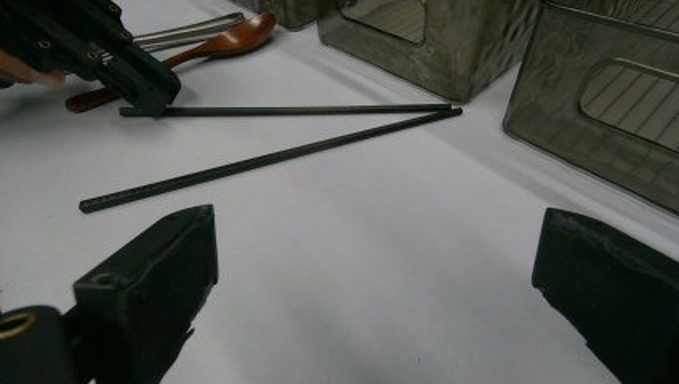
Question: Depth estimate for the spot at pixel column 474, row 31, please. Use millimeters. Answer in JSON.
Answer: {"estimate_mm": 200}

Question: I want to know how far the spot at pixel column 420, row 167 is from the camera. Use millimeters. Answer in JSON.
Answer: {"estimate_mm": 202}

Question: Can you tell if the spot at pixel column 436, row 335 is closer to the camera than the spot at pixel column 345, row 109? Answer in JSON.
Answer: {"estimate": true}

Question: please estimate depth for the spot at pixel column 554, row 178
Use millimeters. Answer in JSON.
Answer: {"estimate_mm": 187}

Question: So is the spot at pixel column 622, row 143 further from the camera than 400 mm, would you say? Answer in JSON.
Answer: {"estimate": false}

Question: Find the distance between the spot at pixel column 173, row 173 and the camera. Use millimeters. Answer in JSON.
Answer: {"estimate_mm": 219}

